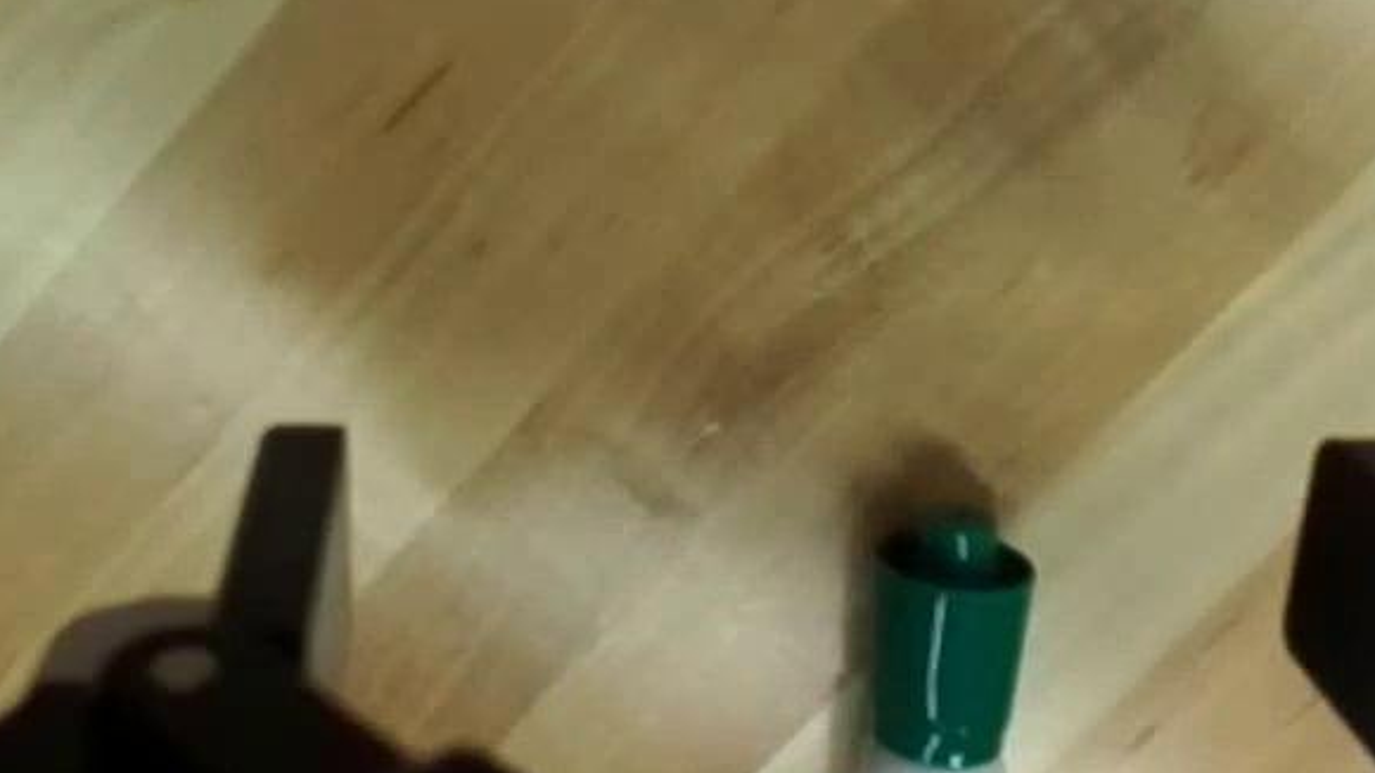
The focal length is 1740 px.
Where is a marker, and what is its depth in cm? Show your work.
Pixel: (956, 577)
Edges: (872, 698), (1011, 709)
Span in the image = √((1011 - 872)² + (709 - 698)²) = 139 px
Actual span ≈ 1.6 cm
Depth = focal length × actual span / span in the image = 1740 × 1.6 / 139 = 20.0 cm
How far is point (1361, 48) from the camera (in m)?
0.199
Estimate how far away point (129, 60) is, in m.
0.200
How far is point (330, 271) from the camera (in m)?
0.206
